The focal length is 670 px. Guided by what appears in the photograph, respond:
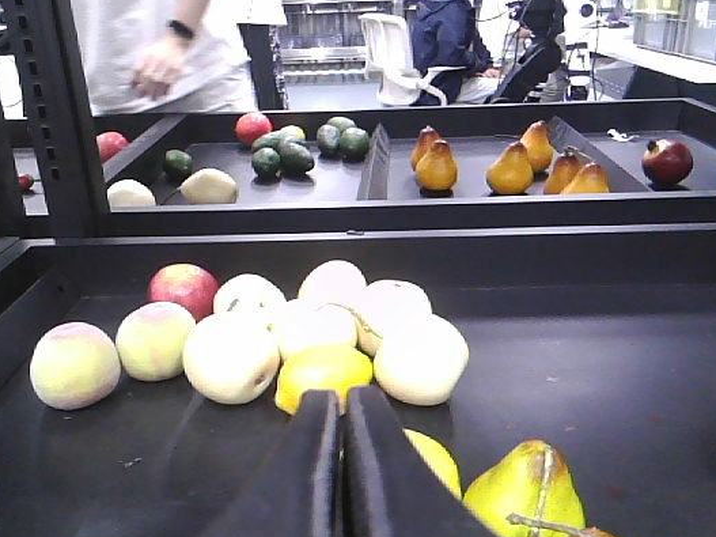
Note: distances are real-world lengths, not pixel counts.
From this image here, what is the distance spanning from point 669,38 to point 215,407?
2.322 m

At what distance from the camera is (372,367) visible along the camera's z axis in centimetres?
66.4

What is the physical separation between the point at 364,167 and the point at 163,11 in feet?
2.199

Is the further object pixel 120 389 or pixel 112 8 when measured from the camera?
pixel 112 8

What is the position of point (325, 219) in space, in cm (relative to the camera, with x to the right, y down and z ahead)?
(-4.5, -6.7, 92.1)

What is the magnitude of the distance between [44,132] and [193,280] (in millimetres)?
272

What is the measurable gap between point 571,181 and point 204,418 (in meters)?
0.698

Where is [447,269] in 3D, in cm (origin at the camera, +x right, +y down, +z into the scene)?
(10.9, 0.2, 83.0)

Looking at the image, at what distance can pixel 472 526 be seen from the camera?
0.077 m

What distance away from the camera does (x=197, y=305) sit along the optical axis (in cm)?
71.9

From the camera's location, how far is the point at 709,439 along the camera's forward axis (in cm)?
56.2

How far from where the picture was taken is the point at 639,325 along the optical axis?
74.3 centimetres

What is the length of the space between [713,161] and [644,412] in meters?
0.912

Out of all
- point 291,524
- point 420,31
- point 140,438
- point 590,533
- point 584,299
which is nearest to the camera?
point 291,524

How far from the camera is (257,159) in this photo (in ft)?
4.215

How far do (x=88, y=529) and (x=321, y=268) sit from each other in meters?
0.345

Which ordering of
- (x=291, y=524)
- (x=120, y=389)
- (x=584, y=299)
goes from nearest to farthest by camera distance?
1. (x=291, y=524)
2. (x=120, y=389)
3. (x=584, y=299)

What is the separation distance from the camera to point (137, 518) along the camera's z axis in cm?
49.1

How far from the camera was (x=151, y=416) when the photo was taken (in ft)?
1.985

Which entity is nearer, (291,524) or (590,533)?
(291,524)

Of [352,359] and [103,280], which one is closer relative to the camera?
[352,359]

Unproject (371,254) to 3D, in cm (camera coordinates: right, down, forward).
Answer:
(1.6, -1.7, 82.3)

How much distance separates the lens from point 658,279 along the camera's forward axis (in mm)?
834
